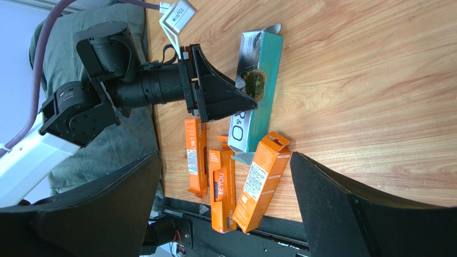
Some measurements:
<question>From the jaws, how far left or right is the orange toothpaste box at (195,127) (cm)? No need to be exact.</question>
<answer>Maybe 6 centimeters left.</answer>
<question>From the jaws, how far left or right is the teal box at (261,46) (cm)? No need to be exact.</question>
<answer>Maybe 5 centimeters right.</answer>
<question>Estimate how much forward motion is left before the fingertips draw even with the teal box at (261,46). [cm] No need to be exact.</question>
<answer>About 22 centimeters along the axis.</answer>
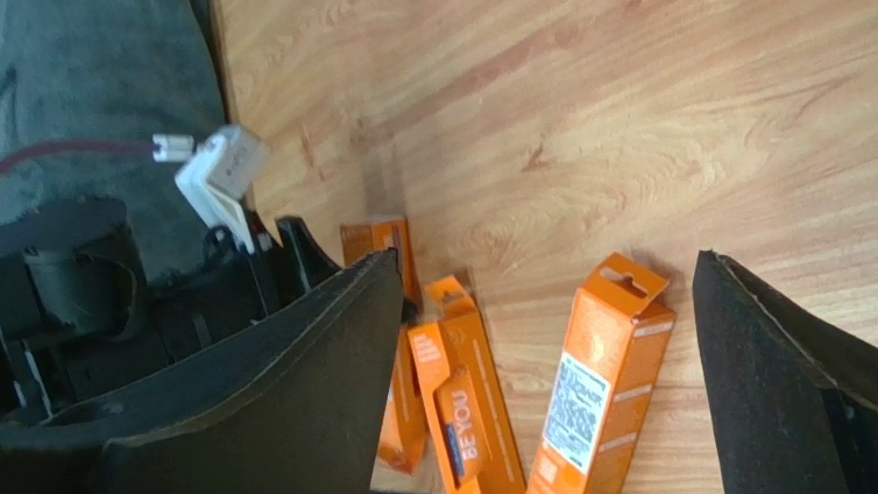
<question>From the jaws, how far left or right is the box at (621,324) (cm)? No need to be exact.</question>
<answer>Maybe 4 centimeters right.</answer>
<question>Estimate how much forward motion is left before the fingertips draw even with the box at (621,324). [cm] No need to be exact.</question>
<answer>About 9 centimeters along the axis.</answer>
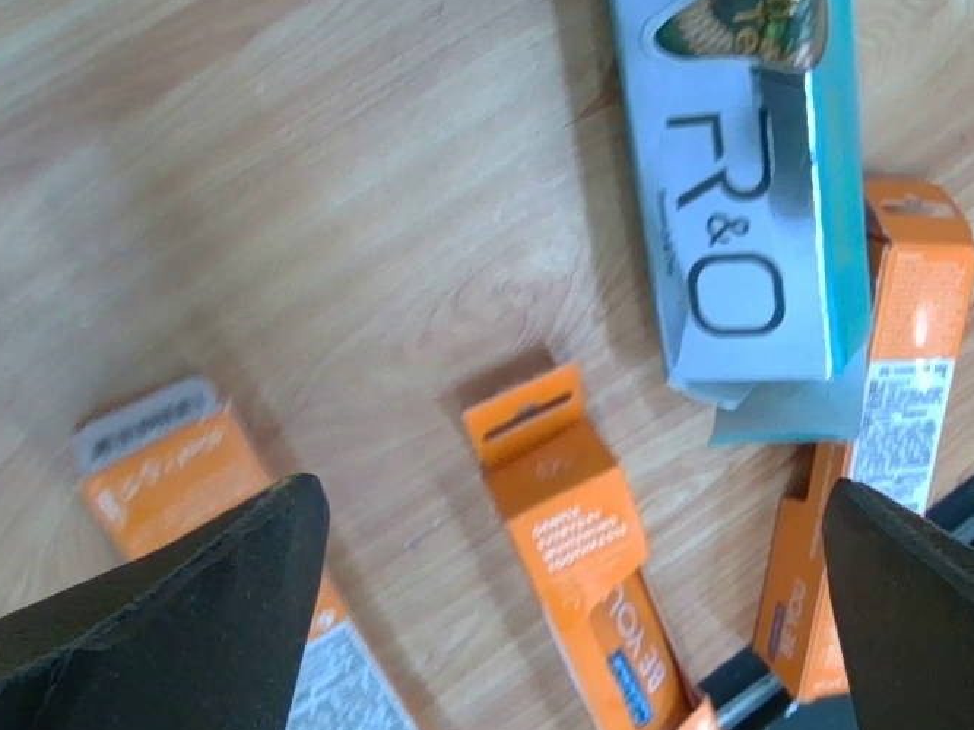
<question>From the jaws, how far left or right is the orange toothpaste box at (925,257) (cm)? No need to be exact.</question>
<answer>Maybe 10 centimeters right.</answer>
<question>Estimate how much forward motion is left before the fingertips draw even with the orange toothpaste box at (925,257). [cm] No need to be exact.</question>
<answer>About 13 centimeters along the axis.</answer>
